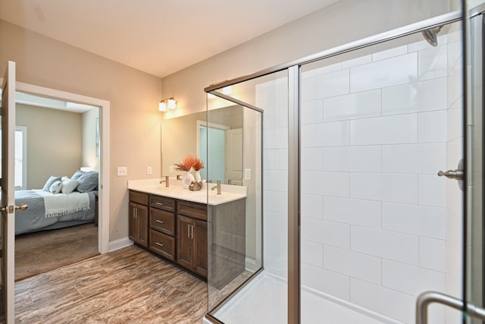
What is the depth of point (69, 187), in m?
4.059
